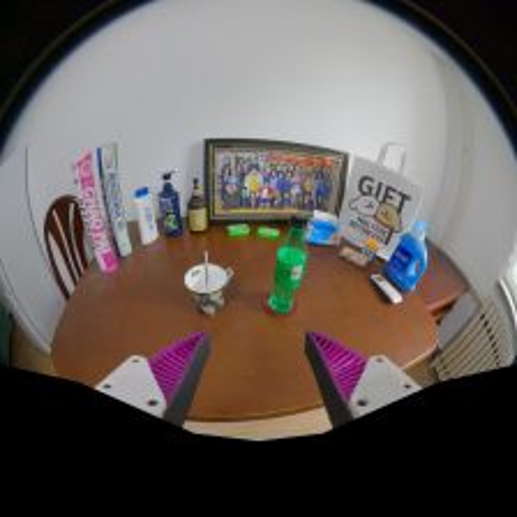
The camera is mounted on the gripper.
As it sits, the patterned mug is 9.1 centimetres tall.
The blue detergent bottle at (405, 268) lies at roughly 55.1 centimetres from the camera.
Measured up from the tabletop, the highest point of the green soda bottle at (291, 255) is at 24.6 centimetres.
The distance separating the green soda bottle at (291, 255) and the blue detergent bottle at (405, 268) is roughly 47.0 centimetres.
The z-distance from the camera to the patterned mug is 47.6 centimetres.
